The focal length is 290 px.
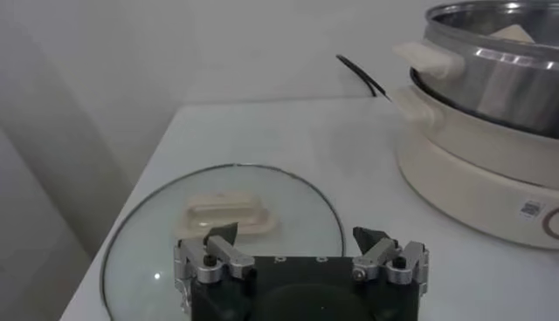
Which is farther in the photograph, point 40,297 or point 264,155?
point 40,297

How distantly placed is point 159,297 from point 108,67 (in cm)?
50.8

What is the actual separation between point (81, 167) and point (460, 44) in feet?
2.746

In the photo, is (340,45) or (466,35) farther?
(340,45)

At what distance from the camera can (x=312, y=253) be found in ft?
1.110

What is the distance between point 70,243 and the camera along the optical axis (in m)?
0.706

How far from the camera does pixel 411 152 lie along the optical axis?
1.366ft

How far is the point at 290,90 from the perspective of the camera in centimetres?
65.7

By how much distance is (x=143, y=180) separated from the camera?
0.450 m

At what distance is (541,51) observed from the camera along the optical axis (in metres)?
0.252

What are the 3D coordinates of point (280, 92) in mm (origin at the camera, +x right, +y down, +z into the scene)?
(0, -157, 658)

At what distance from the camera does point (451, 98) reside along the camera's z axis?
325mm

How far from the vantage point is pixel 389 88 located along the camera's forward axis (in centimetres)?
66.9

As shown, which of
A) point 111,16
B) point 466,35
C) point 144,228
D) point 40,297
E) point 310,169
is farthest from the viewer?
point 40,297

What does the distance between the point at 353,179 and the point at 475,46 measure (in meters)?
0.235

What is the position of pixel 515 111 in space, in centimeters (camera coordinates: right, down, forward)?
(23.2, -5.0, 28.0)

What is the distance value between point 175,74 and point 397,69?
488 millimetres

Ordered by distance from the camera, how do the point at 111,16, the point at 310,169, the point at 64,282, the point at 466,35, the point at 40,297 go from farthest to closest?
the point at 64,282 → the point at 40,297 → the point at 111,16 → the point at 310,169 → the point at 466,35

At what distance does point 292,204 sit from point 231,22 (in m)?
0.388

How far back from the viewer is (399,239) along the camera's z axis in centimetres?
35.9

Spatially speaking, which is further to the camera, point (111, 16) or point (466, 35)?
point (111, 16)

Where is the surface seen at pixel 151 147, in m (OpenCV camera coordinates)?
(-0.323, -0.035, 0.715)

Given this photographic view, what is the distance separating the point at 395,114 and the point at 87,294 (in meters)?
0.599
